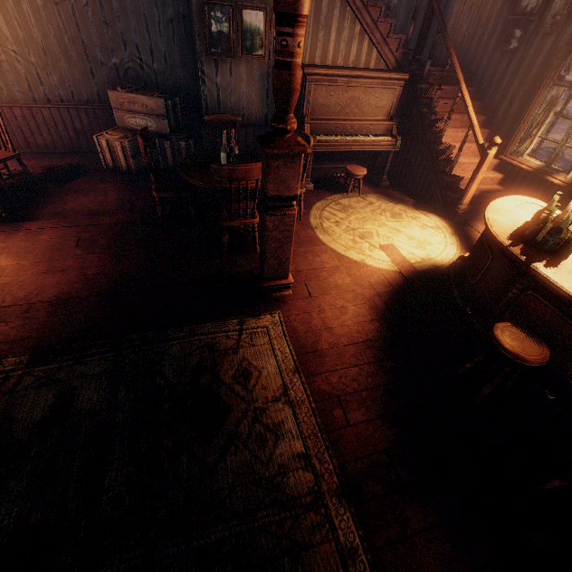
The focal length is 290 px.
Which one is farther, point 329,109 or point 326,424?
point 329,109

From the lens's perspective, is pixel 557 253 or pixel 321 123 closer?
pixel 557 253

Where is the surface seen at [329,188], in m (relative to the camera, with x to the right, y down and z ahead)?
(0.87, -1.94, 5.77)

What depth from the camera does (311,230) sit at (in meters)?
4.56

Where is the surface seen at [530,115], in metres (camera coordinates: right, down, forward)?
(4.15, -2.89, 4.93)

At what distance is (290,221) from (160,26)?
5304 millimetres

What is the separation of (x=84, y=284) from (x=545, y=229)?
190 inches

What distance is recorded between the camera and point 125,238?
158 inches

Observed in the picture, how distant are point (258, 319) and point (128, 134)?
15.1ft

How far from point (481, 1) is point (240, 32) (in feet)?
15.6

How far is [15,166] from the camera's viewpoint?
540cm

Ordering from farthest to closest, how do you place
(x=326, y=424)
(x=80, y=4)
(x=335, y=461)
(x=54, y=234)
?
(x=80, y=4) > (x=54, y=234) > (x=326, y=424) > (x=335, y=461)

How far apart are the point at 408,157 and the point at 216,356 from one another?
5.74 m

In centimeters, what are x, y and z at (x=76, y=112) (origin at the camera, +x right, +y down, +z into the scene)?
(-414, -342, 571)

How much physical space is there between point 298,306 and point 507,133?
5.42 metres

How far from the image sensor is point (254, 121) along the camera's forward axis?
18.3ft

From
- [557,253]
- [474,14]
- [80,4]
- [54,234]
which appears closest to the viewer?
[557,253]

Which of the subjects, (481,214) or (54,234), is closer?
(54,234)

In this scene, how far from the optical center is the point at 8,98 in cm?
534

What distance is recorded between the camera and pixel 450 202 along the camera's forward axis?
5170 mm

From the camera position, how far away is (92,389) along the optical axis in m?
2.39

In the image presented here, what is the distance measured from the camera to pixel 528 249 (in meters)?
2.74

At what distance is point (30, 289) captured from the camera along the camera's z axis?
3180mm
